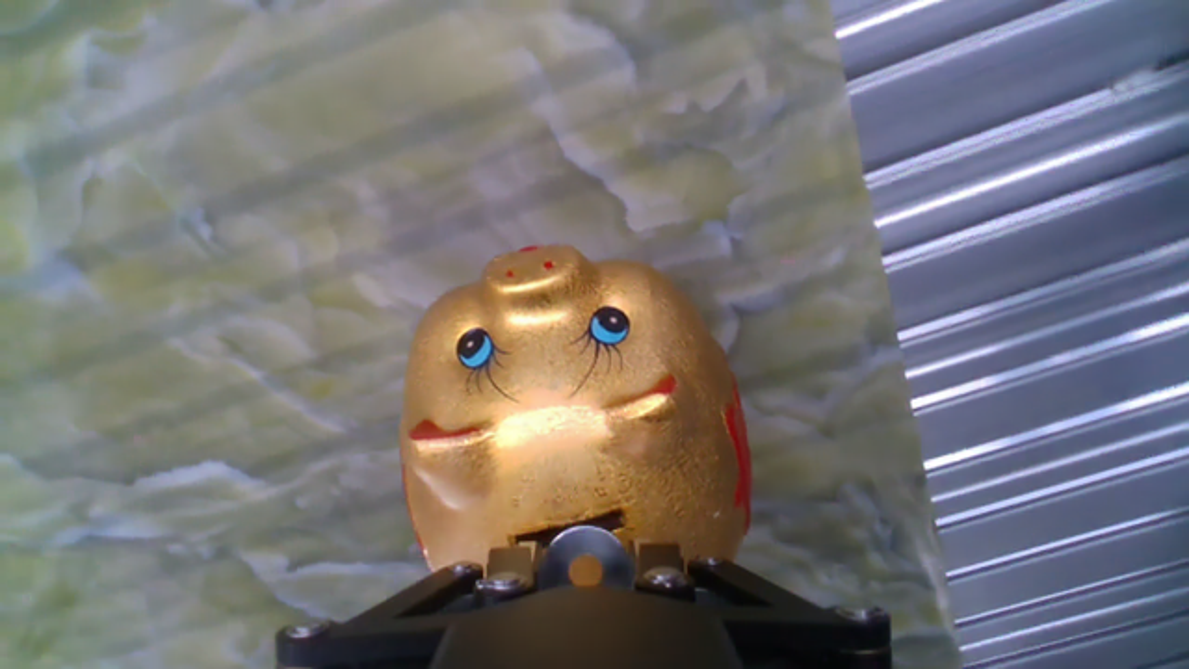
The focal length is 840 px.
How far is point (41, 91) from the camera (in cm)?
30.6
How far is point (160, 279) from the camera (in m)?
0.34
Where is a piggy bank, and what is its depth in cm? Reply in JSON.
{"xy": [571, 420], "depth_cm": 25.8}
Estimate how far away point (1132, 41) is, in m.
0.31
